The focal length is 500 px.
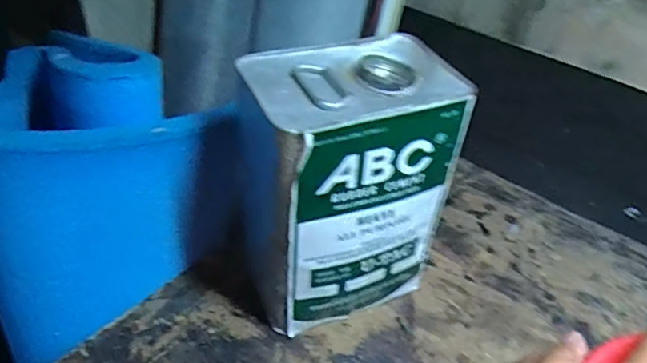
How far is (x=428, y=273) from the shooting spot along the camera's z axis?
0.53 m

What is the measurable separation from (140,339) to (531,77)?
0.54 m

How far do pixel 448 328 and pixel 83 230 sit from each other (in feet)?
1.12

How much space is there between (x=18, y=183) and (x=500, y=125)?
563mm

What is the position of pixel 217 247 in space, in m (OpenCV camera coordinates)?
(-0.106, 0.066, 0.503)

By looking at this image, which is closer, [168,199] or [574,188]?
[168,199]

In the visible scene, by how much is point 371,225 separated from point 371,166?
6.0 centimetres

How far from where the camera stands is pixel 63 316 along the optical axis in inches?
18.04

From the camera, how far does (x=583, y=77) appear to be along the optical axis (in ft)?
1.98

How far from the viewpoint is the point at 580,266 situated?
0.55m

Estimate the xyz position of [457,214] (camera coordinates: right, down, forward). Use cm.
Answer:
(16.0, 4.0, 60.1)

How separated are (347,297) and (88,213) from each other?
0.767ft

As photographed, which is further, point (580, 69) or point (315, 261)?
point (580, 69)

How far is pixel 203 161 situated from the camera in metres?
0.45

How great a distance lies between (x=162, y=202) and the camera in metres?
0.45

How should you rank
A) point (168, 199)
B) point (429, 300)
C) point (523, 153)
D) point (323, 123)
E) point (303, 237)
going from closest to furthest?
point (323, 123)
point (303, 237)
point (168, 199)
point (429, 300)
point (523, 153)

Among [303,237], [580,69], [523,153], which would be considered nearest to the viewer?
[303,237]

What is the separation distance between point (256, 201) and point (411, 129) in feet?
0.67

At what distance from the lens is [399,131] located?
351mm

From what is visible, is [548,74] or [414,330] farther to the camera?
[548,74]

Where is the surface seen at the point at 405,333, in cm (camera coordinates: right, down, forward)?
(7.7, 14.3, 47.3)

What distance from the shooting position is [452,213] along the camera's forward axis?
23.73 inches

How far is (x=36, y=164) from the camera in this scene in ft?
1.22
